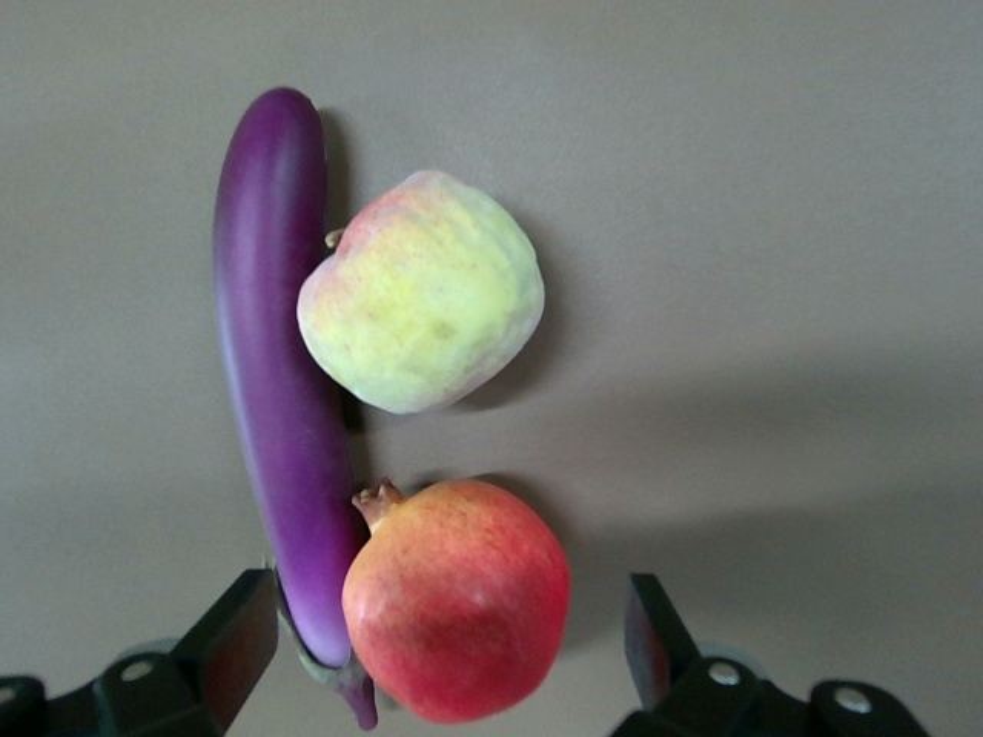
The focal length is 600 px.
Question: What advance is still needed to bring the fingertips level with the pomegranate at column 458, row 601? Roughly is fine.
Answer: Ignoring sideways offset, the pomegranate at column 458, row 601 is ahead of the fingertips along the approach axis by 1 centimeter.

